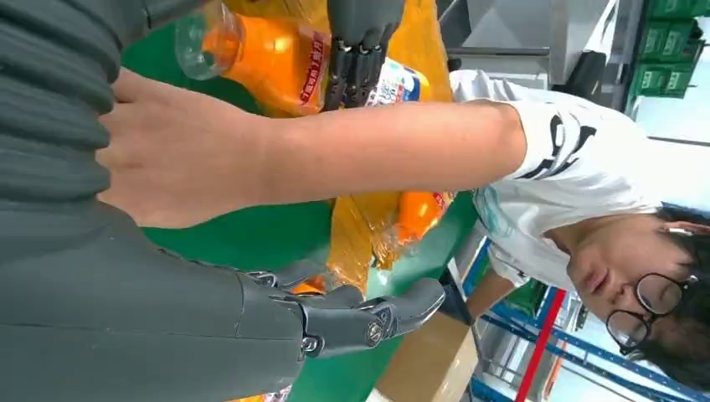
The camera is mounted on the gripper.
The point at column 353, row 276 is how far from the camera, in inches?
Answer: 18.5 in
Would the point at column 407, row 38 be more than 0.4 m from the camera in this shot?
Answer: yes
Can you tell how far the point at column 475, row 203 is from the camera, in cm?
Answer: 86.6 cm
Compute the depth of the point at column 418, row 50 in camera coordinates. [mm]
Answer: 541 mm
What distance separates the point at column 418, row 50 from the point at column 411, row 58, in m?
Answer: 0.023 m
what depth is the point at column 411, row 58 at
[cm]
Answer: 53.0 cm
